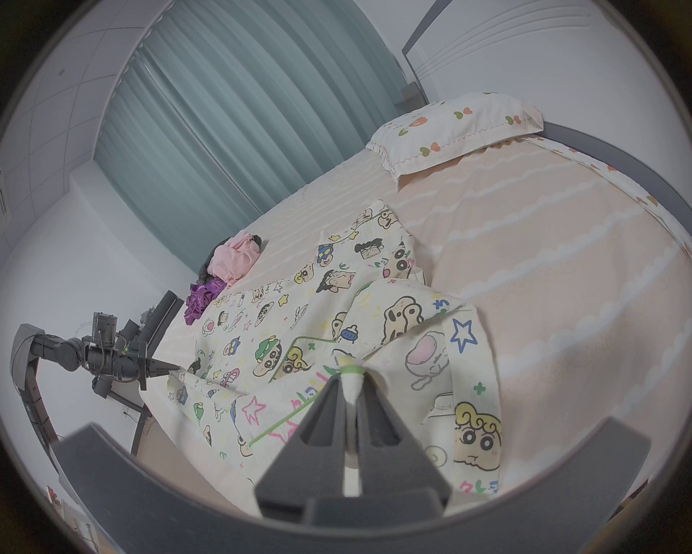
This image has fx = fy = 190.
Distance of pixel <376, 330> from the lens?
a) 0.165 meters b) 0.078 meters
a)
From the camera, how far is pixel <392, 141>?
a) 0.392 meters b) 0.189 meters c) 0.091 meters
a)
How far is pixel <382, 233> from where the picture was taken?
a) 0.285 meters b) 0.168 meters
a)
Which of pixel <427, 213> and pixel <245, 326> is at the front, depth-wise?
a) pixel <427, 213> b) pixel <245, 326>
a)
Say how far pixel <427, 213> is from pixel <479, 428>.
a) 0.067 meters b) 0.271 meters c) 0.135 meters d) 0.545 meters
b)
